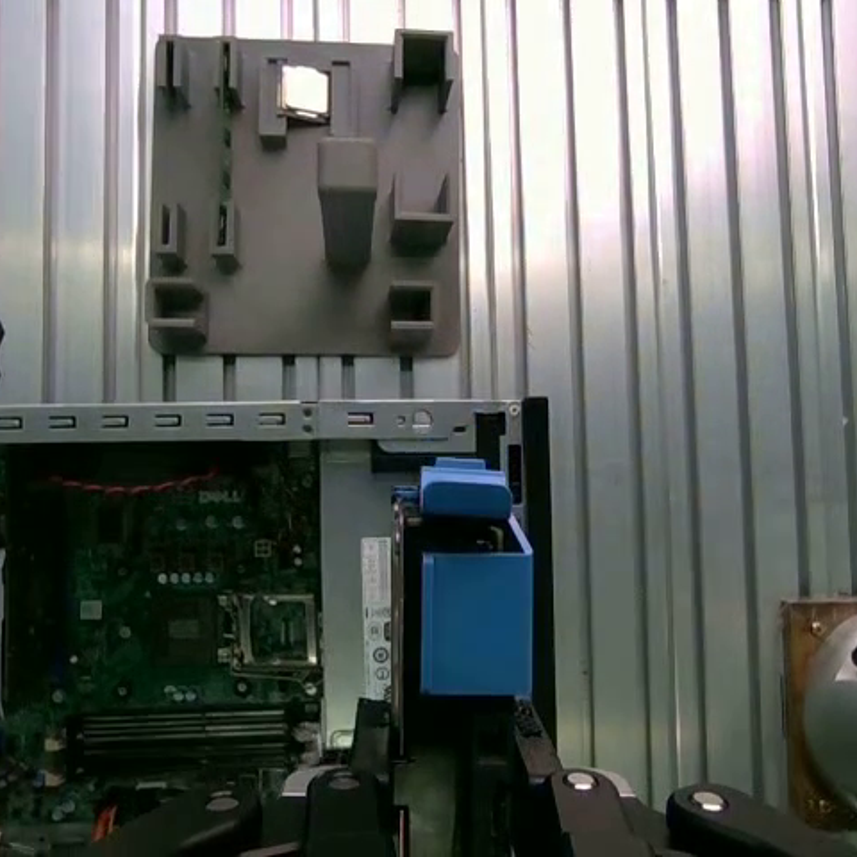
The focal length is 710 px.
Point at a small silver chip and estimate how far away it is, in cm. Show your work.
Position in the image: (304, 88)
Opposite edges: (304, 66), (304, 120)
Size in the image = 120 - 66 = 54 px
Real size ≈ 3.6 cm
Depth = focal length · real size / size in the image = 710 · 3.6 / 54 = 47.3 cm
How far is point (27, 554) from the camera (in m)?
0.39
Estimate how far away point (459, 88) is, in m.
0.49
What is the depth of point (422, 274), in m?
0.48
